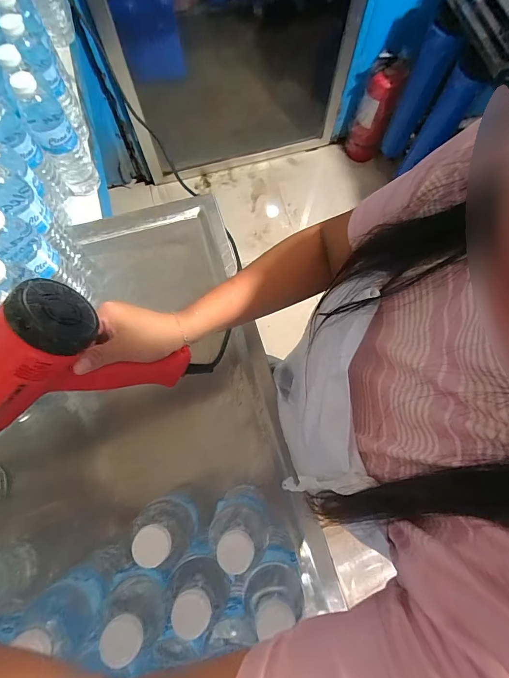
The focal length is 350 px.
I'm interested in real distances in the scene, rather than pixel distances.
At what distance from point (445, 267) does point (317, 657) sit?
0.218m

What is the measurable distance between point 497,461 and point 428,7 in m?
1.656

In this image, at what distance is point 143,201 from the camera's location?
5.480 ft

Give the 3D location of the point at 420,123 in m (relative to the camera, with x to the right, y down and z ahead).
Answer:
(0.723, -0.940, 1.514)

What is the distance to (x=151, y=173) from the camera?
1612mm

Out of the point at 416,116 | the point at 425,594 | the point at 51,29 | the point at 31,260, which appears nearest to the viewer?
the point at 425,594

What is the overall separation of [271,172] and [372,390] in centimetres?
164.3

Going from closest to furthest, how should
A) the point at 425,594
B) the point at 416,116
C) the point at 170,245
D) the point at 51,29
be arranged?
the point at 425,594 → the point at 170,245 → the point at 51,29 → the point at 416,116

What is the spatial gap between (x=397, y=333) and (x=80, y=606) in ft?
1.227

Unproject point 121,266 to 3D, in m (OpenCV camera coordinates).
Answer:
(-0.222, -0.123, 0.585)

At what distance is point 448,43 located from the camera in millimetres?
1183

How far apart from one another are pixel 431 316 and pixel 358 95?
171.9 cm

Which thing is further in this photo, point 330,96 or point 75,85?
point 330,96

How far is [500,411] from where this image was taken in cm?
16.8

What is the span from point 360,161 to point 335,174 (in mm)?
144

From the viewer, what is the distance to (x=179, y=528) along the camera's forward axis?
1.099 ft

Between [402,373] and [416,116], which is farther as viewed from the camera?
[416,116]

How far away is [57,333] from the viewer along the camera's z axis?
27.3cm

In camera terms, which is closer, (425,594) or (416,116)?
(425,594)

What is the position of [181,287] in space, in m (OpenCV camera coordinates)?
(-0.125, -0.090, 0.601)

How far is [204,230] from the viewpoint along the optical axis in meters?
0.618

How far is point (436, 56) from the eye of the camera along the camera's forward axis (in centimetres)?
123.3

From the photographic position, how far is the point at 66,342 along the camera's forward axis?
27.7cm
